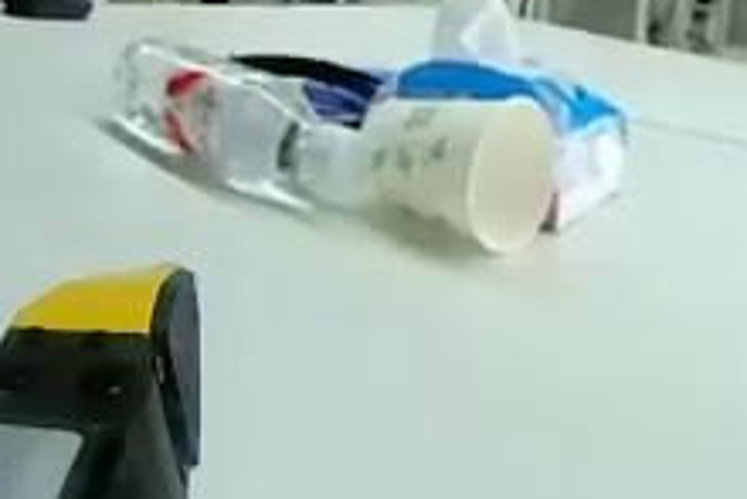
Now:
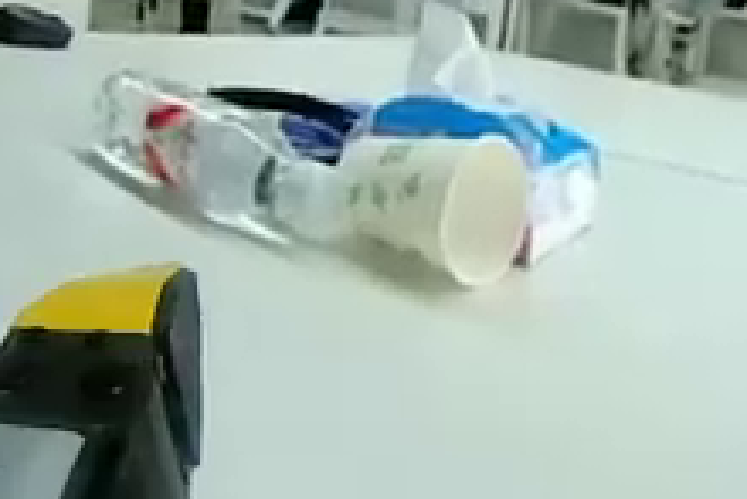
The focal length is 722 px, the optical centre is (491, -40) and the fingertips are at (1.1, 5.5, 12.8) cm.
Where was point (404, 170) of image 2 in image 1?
[429, 134]
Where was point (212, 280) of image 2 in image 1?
[229, 253]
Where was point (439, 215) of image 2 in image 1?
[465, 180]
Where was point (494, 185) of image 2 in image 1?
[520, 149]
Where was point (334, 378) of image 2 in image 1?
[358, 346]
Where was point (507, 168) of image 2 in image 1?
[534, 131]
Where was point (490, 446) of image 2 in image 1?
[519, 414]
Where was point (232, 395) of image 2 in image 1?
[251, 362]
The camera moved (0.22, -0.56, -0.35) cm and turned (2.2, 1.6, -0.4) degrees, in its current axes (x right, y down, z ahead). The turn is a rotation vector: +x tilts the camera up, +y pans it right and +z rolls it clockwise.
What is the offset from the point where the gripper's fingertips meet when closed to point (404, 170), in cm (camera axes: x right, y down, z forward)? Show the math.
Match in image 1: (429, 134)
Lens distortion: small
Without the rotation = (429, 134) rotated by (-2.2, -1.6, 0.4) degrees = (407, 164)
Shift in y = 164 - 170 = -6 px, too small to triangulate
Estimated depth ~ 34.1 cm
Right of the camera ~ -4.3 cm
Down from the camera ~ 10.3 cm
Offset = (right, down, depth) - fingertips = (-4.3, 10.3, 34.1) - (1.1, 5.5, 12.8) = (-5.4, 4.8, 21.3) cm
Between the fingers? no
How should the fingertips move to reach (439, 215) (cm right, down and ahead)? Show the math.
Match in image 1: (465, 180)
Lens distortion: small
Without the rotation = (465, 180) rotated by (-2.2, -1.6, 0.4) degrees = (443, 211)
Shift in x = 443 - 439 = 4 px, too small to triangulate
Estimated depth ~ 32.3 cm
Right of the camera ~ -2.5 cm
Down from the camera ~ 12.0 cm
Offset = (right, down, depth) - fingertips = (-2.5, 12.0, 32.3) - (1.1, 5.5, 12.8) = (-3.6, 6.5, 19.5) cm
Between the fingers? no
